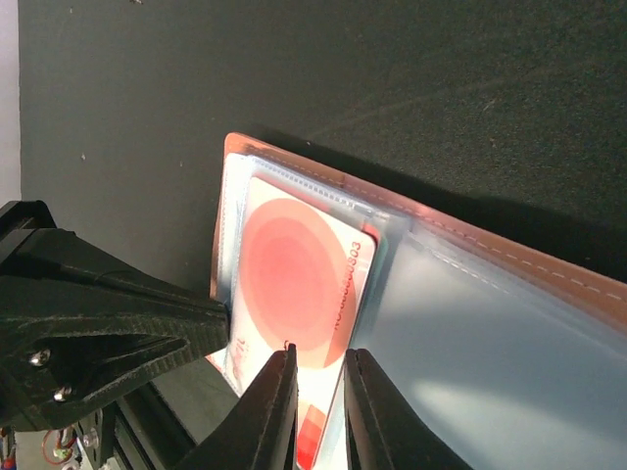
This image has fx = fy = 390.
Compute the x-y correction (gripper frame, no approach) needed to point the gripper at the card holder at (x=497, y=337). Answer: Jog 3.7 centimetres to the right and 1.7 centimetres up.
